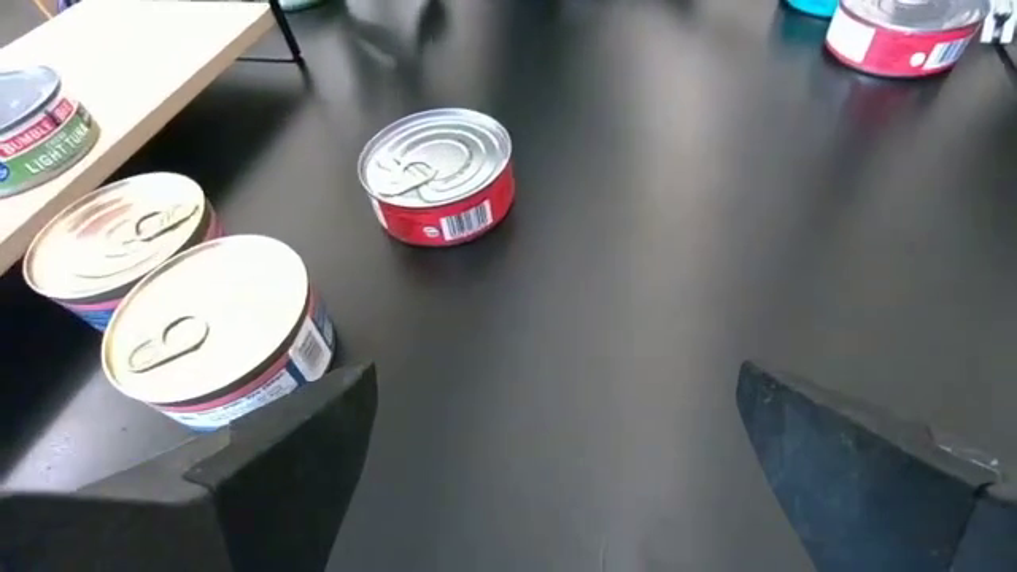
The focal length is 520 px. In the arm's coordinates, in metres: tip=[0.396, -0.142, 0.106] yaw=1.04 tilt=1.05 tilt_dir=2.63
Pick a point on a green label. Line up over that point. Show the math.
Green label: at (48, 158)
Going straight down, the gripper lands at: (553, 531)
Gap right in the picture ≈ -0.277 m
Gap up in the picture ≈ 0.189 m
Picture right, in the arm's axes = (cos(yaw), sin(yaw)) = (cos(1.04), sin(1.04)) = (0.506, 0.862)
Picture up, in the arm's axes = (-sin(yaw), cos(yaw)) = (-0.862, 0.506)
Move = gap right · picture right + gap up · picture up = -0.277 · (0.506, 0.862) + 0.189 · (-0.862, 0.506) = (-0.303, -0.143) m
New position = tip + move = (0.396, -0.142) + (-0.303, -0.143) = (0.093, -0.285) m
Distance to move = √((-0.303)² + (-0.143)²) = 0.335 m
Lined up before moving (within 0.02 m)? 0.335 ≥ 0.02, so no
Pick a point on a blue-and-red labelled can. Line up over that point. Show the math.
Blue-and-red labelled can: at (220, 334)
Going straight down, the gripper lands at: (553, 531)
Gap right in the picture ≈ -0.133 m
Gap up in the picture ≈ 0.066 m
Picture right, in the arm's axes = (cos(yaw), sin(yaw)) = (cos(1.04), sin(1.04)) = (0.506, 0.862)
Picture up, in the arm's axes = (-sin(yaw), cos(yaw)) = (-0.862, 0.506)
Move = gap right · picture right + gap up · picture up = -0.133 · (0.506, 0.862) + 0.066 · (-0.862, 0.506) = (-0.124, -0.081) m
New position = tip + move = (0.396, -0.142) + (-0.124, -0.081) = (0.272, -0.223) m
Distance to move = √((-0.124)² + (-0.081)²) = 0.148 m
Lined up before moving (within 0.02 m)? 0.148 ≥ 0.02, so no
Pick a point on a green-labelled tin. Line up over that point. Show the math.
Green-labelled tin: at (48, 126)
Going straight down, the gripper lands at: (553, 531)
Gap right in the picture ≈ -0.274 m
Gap up in the picture ≈ 0.201 m
Picture right, in the arm's axes = (cos(yaw), sin(yaw)) = (cos(1.04), sin(1.04)) = (0.506, 0.862)
Picture up, in the arm's axes = (-sin(yaw), cos(yaw)) = (-0.862, 0.506)
Move = gap right · picture right + gap up · picture up = -0.274 · (0.506, 0.862) + 0.201 · (-0.862, 0.506) = (-0.312, -0.134) m
New position = tip + move = (0.396, -0.142) + (-0.312, -0.134) = (0.084, -0.276) m
Distance to move = √((-0.312)² + (-0.134)²) = 0.340 m
Lined up before moving (within 0.02 m)? 0.340 ≥ 0.02, so no
